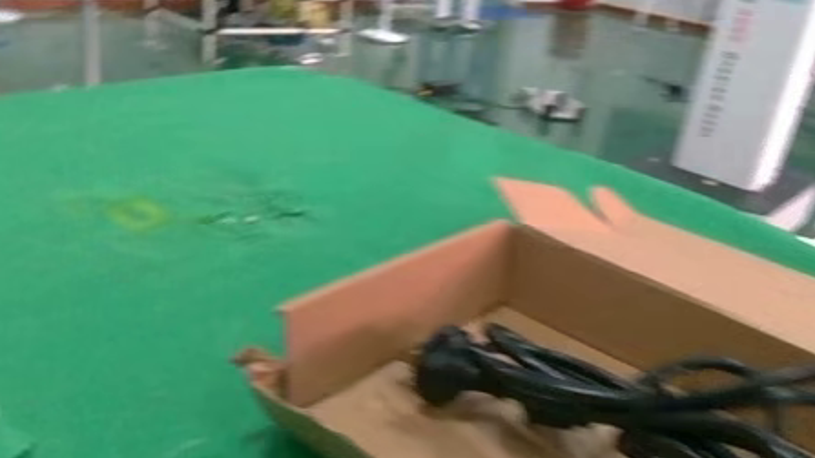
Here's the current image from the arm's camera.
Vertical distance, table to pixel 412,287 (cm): 3.9
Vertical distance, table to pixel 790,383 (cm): 7.4
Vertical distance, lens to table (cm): 21.7
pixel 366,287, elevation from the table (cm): 5.0
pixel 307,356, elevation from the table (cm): 3.0
